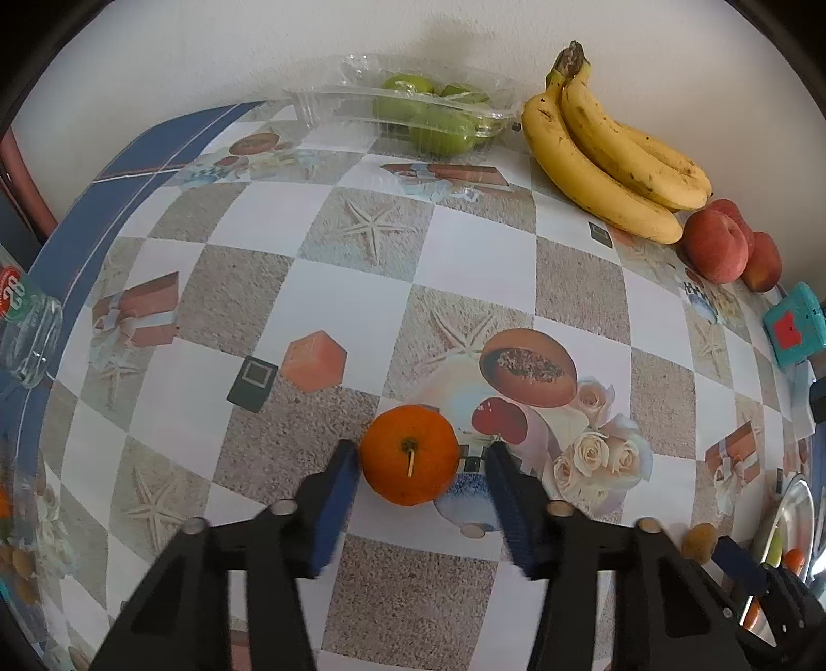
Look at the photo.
**Width of the orange seen at (408, 448) please. I need it in cm.**
Probably around 3.5 cm.

